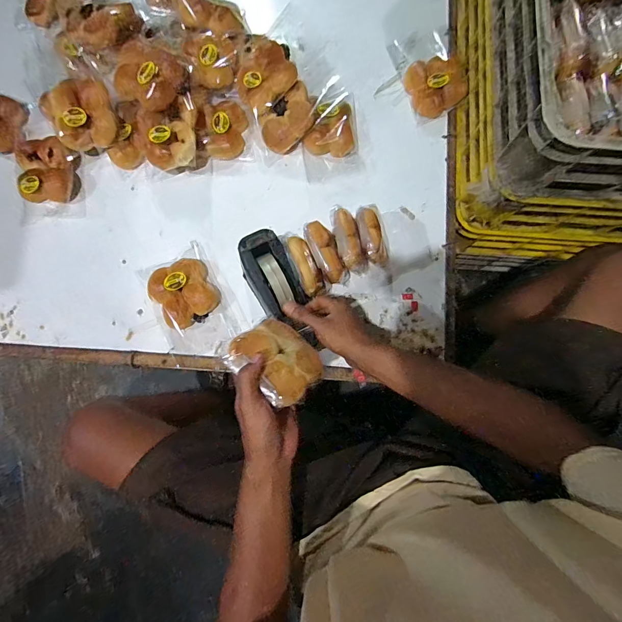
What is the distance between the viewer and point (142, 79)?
606mm

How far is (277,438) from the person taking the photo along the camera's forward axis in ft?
1.263

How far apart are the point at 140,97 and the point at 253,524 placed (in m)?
0.691

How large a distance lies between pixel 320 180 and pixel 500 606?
645 mm

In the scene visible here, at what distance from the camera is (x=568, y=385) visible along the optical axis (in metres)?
0.511

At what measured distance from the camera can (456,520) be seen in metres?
0.362

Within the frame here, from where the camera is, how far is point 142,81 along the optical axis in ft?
1.994

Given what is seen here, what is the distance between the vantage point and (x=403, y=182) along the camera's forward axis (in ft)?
2.264

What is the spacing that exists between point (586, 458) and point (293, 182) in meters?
0.602

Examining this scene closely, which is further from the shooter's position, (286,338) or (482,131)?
(482,131)

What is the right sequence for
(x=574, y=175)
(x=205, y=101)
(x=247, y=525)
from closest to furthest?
(x=247, y=525) → (x=574, y=175) → (x=205, y=101)

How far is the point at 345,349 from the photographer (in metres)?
0.474

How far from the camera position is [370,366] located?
0.466 metres

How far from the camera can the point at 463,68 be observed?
70.4 cm

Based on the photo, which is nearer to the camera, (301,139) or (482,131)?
(482,131)

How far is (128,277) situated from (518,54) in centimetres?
72.2

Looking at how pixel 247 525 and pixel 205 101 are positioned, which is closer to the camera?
pixel 247 525

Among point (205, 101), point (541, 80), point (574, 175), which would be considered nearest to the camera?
point (541, 80)

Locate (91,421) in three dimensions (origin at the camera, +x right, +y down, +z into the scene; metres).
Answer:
(-0.289, 0.146, 0.462)

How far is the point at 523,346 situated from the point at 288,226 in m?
0.456

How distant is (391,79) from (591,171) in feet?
1.428

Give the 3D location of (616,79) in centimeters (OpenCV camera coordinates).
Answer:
(40.2, -30.5, 46.4)

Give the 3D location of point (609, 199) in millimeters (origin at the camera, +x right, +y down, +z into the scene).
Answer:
(448, -168, 528)
